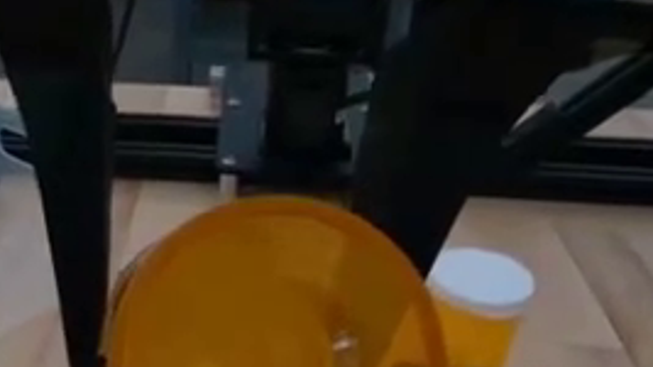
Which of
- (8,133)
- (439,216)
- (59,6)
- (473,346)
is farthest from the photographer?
(8,133)

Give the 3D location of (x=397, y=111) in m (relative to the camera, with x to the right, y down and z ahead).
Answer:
(0.012, -0.013, 0.147)

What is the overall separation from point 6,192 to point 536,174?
363 millimetres

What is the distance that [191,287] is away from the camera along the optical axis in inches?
3.52

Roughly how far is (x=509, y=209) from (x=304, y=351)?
1.628 ft

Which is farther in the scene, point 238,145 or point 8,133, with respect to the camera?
point 238,145

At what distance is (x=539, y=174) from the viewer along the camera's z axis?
1.901 feet

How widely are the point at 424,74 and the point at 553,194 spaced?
1.541 feet

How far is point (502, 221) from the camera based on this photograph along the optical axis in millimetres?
553

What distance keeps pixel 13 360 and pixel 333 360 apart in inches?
12.96

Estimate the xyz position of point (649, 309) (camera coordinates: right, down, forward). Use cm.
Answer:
(18.2, 7.3, 47.9)

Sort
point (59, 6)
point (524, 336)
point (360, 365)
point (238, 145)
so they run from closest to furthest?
point (360, 365) < point (59, 6) < point (524, 336) < point (238, 145)

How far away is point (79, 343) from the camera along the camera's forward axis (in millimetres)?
134

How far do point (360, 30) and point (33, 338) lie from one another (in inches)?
10.95

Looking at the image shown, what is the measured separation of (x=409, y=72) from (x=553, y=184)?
18.17 inches

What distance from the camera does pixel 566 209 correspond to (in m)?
0.580

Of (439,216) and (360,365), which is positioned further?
(439,216)

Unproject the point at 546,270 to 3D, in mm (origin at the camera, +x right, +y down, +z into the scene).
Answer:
(131, 54, 505)

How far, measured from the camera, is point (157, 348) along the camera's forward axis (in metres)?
0.088

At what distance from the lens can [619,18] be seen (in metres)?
0.133

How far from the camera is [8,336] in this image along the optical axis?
390mm

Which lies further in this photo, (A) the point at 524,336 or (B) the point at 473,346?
(A) the point at 524,336

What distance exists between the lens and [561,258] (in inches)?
20.42
